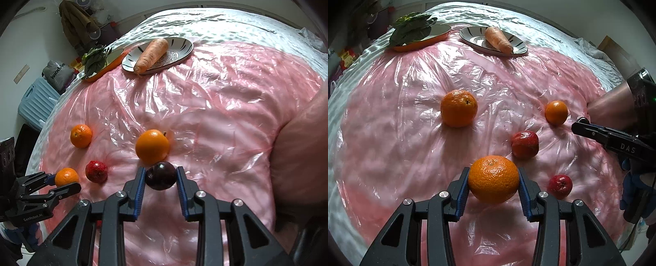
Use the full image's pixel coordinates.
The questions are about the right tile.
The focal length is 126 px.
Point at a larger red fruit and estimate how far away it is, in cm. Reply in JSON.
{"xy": [525, 144], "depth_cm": 13.7}
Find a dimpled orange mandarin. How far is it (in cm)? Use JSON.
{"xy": [493, 179], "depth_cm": 9.0}
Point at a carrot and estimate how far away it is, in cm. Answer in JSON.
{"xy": [498, 39], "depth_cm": 21.6}
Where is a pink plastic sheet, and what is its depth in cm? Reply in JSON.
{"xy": [410, 122], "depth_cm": 12.3}
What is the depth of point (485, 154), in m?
0.141
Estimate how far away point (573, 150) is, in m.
0.174
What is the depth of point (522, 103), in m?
0.183
